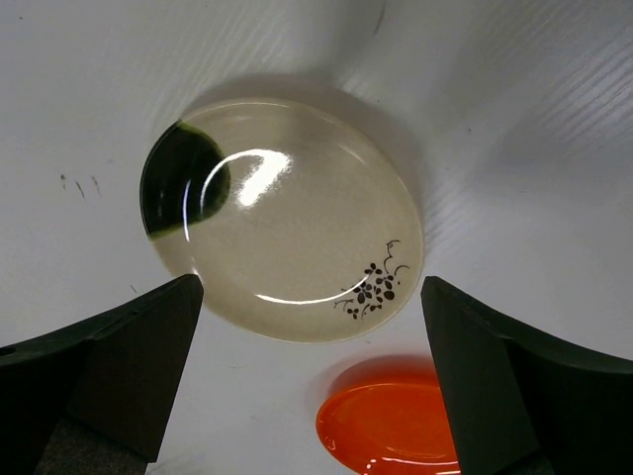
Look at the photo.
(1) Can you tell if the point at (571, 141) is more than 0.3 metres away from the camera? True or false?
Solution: false
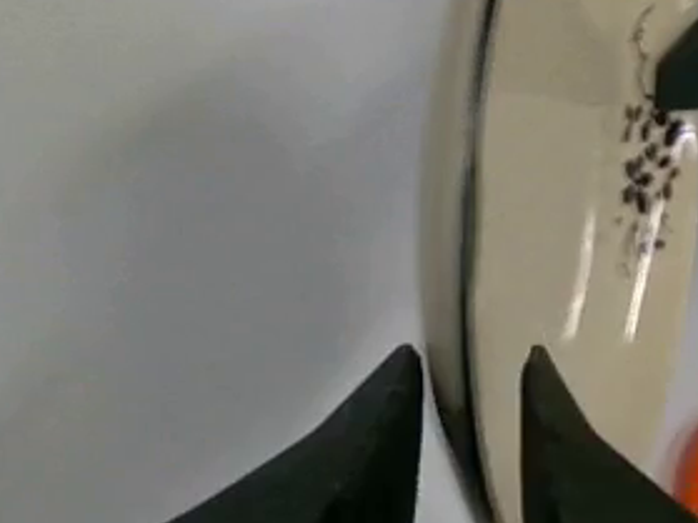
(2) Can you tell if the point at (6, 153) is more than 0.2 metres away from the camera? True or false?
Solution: true
